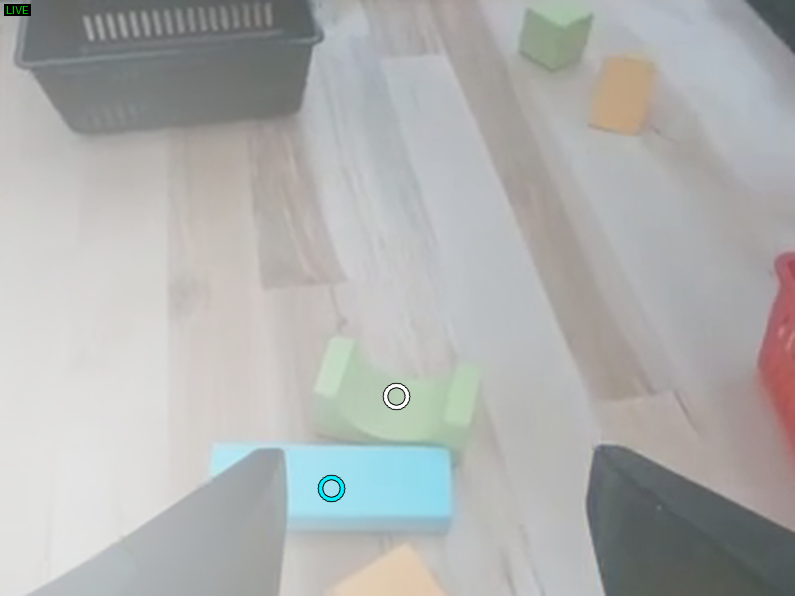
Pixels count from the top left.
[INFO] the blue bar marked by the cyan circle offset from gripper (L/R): left 2.5 cm
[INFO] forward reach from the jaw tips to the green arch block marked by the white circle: 18.3 cm
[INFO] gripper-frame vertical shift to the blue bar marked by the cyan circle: down 8.3 cm
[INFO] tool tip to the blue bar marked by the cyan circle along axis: 13.8 cm
